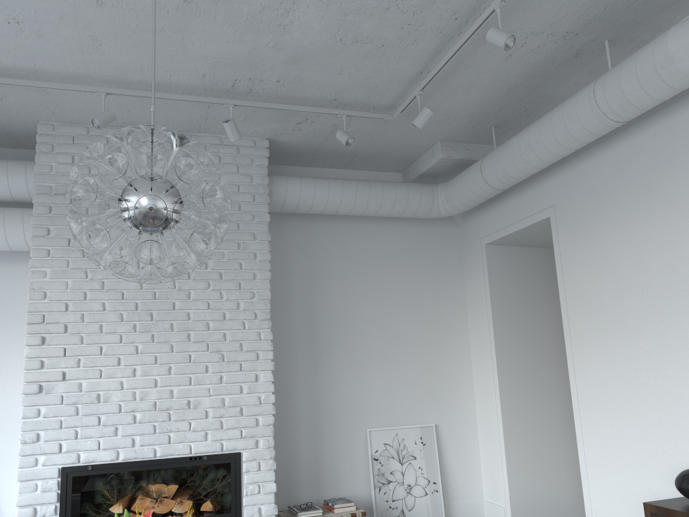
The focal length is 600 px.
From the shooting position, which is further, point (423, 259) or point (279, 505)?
point (423, 259)

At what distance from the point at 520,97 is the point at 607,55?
31.0 inches

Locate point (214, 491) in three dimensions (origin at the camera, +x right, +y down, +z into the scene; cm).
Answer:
(-89, 161, 412)

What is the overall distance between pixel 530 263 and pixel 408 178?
1370 mm

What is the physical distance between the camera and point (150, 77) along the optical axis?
3.74 m

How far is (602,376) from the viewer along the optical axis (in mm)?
3955

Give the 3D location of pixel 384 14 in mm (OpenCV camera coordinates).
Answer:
(215, -1312, 3209)

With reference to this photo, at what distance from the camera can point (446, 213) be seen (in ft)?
17.3

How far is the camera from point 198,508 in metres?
4.07

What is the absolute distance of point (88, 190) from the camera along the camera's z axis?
189 cm

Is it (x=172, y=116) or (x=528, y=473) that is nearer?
(x=172, y=116)

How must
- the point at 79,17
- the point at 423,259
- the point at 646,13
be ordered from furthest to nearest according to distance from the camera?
the point at 423,259 → the point at 646,13 → the point at 79,17

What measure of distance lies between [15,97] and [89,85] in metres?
0.60

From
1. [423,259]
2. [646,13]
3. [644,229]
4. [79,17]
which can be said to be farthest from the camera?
[423,259]

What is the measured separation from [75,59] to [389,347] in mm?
3337

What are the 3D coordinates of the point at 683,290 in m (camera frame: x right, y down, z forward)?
(1.91, 0.18, 3.36)

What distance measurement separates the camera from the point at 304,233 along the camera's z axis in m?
5.32

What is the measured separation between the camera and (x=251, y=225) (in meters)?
4.57

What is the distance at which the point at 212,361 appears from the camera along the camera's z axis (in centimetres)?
428

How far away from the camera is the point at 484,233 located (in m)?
5.40

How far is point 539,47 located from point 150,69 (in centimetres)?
237

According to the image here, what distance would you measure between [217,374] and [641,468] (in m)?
2.83

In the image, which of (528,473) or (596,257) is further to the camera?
(528,473)
